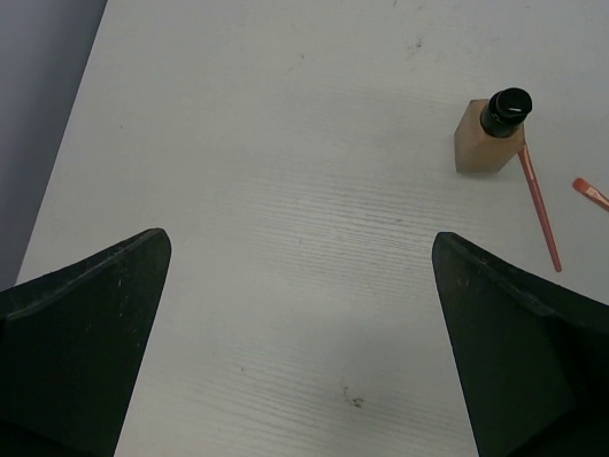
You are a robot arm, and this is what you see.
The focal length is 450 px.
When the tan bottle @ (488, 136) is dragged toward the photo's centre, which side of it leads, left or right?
Left

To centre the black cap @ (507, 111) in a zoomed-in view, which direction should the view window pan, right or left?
Right

